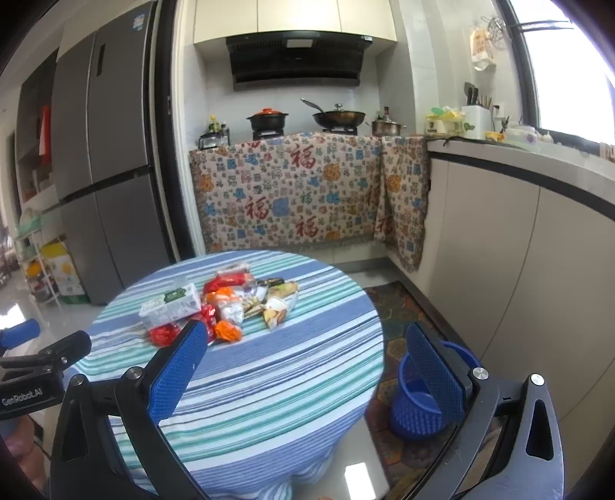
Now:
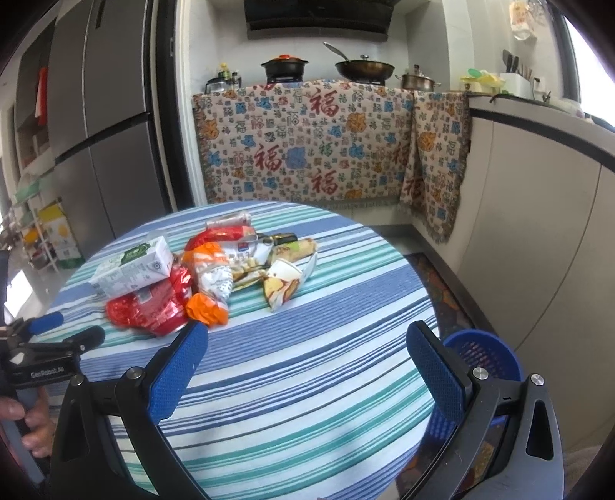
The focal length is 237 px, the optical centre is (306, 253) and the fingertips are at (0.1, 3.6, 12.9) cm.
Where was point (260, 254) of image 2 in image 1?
[260, 294]
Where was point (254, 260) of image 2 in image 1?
[256, 298]
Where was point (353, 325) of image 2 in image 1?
[323, 336]
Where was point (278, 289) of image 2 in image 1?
[273, 316]
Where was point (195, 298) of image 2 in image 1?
[220, 324]
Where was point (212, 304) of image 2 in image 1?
[232, 327]
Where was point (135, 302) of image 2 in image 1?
[176, 328]
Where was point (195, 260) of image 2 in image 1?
[217, 299]
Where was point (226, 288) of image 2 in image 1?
[240, 316]
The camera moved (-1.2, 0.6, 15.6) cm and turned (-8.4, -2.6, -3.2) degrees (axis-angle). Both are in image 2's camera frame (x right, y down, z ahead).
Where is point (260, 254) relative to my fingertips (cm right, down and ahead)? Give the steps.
In image 1: (260, 294)
Lens distortion: too large to triangulate
Estimated depth ≈ 31.1 cm
Right of the camera = (x - centre x) * depth / focal length = (260 - 306) * 31.1 / 237 = -6.0 cm
Down from the camera = (y - centre y) * depth / focal length = (254 - 253) * 31.1 / 237 = 0.1 cm
From the fingertips = (right, down, depth) - fingertips = (-6.0, 0.1, 31.1) - (0.1, 3.6, 12.9) = (-6.1, -3.5, 18.2) cm
Between the fingers? no
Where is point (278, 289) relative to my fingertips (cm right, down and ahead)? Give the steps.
In image 1: (273, 316)
Lens distortion: too large to triangulate
Estimated depth ≈ 29.6 cm
Right of the camera = (x - centre x) * depth / focal length = (278 - 306) * 29.6 / 237 = -3.5 cm
Down from the camera = (y - centre y) * depth / focal length = (289 - 253) * 29.6 / 237 = 4.5 cm
From the fingertips = (right, down, depth) - fingertips = (-3.5, 4.5, 29.6) - (0.1, 3.6, 12.9) = (-3.6, 0.9, 16.7) cm
Between the fingers? no
